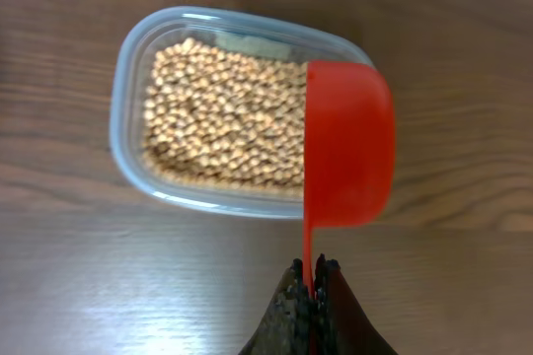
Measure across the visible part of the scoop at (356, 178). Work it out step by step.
True span ≈ 2.8 cm
Edges: (305, 178), (390, 179)
Apparent span = √((390 − 305)² + (179 − 178)²) = 85 px
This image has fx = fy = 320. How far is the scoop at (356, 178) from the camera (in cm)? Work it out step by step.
Depth = focal length × true span ÷ apparent span = 320 × 2.8 ÷ 85 = 10.5 cm
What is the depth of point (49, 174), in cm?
23.9
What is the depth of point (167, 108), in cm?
20.6
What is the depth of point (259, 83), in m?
0.224
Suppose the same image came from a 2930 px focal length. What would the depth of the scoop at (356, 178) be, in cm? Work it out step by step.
Depth = focal length × true span ÷ apparent span = 2930 × 2.8 ÷ 85 = 96.5 cm
